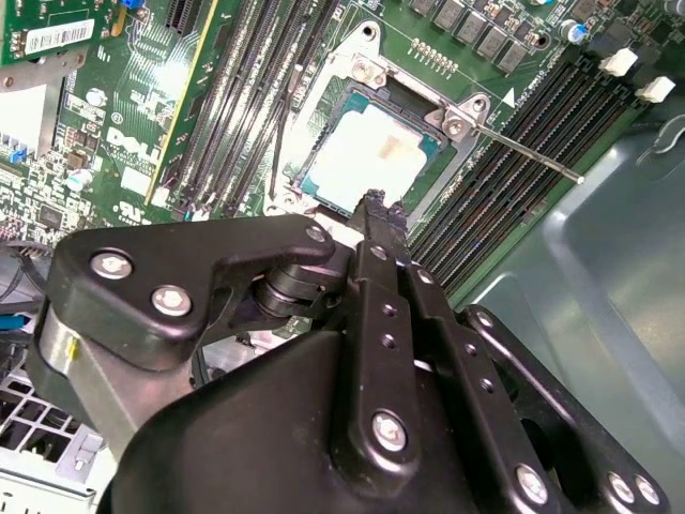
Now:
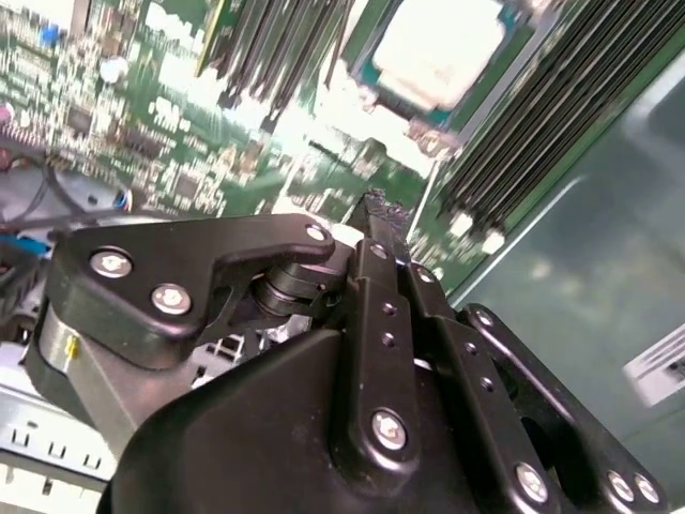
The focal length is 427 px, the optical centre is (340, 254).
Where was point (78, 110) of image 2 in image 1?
[49, 209]
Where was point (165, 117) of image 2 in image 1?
[128, 215]
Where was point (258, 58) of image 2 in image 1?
[208, 171]
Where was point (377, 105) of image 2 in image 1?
[317, 213]
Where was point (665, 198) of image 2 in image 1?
[565, 314]
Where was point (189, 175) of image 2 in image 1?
hidden
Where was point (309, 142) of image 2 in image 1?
hidden
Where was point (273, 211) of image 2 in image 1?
hidden
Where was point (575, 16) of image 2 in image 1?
[492, 140]
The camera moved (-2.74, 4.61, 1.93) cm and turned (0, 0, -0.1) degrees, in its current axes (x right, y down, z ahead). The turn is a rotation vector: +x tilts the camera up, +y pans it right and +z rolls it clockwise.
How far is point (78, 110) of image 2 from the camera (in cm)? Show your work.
Same point in image 1: (49, 209)
Lens distortion: small
With the camera's turn undone = (49, 209) rotated by (0, 0, 0.1) degrees = (49, 208)
Shift in y = 208 - 110 = 98 px
Pixels from centre = 208 - 254 = -46 px
Depth = (focal length × move down - pixels from centre × move ahead) / shift = (427 × 4.61 - (-46) × 1.93) / 98 = (1968.47 - (-88.78)) / 98 = 2057.25 / 98 = 21.0 cm
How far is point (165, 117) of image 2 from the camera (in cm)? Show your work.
Same point in image 1: (128, 215)
Lens distortion: small
With the camera's turn undone = (128, 215) rotated by (0, 0, 0.1) degrees = (128, 215)
Shift in y = 215 - 117 = 98 px
Pixels from centre = 215 - 254 = -39 px
Depth = (focal length × move down - pixels from centre × move ahead) / shift = (427 × 4.61 - (-39) × 1.93) / 98 = (1968.47 - (-75.27)) / 98 = 2043.74 / 98 = 20.9 cm
